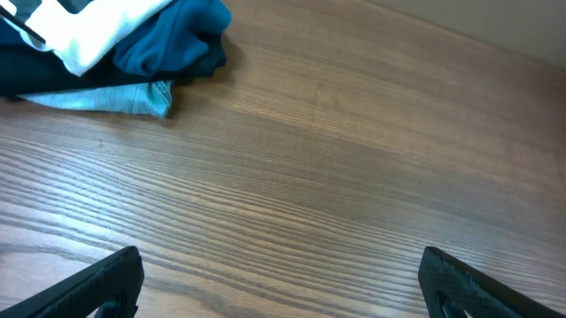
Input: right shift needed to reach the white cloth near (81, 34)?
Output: No.
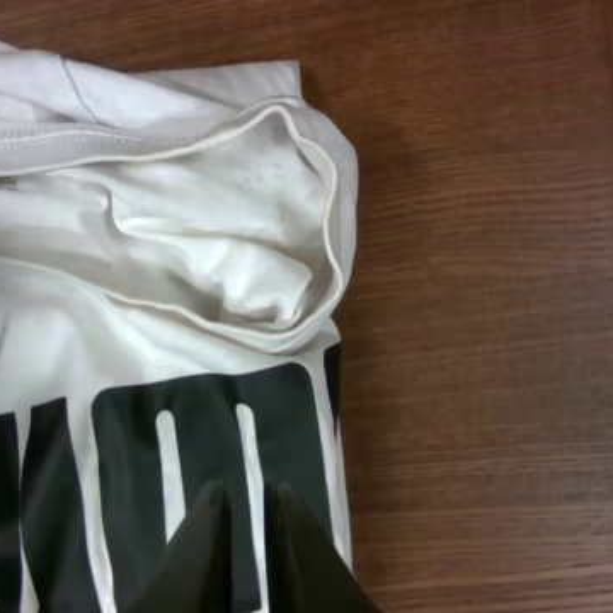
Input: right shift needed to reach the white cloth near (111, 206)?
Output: No.
